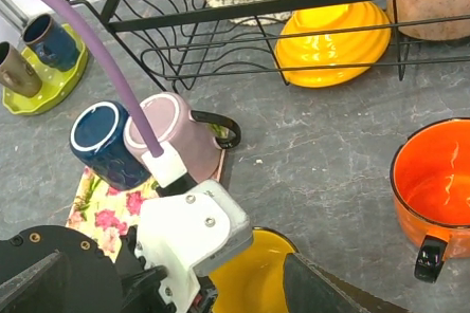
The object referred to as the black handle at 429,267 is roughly 3.2 cm long.
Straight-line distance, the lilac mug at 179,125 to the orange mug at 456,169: 25.5 cm.
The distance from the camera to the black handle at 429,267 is 29.0 cm.
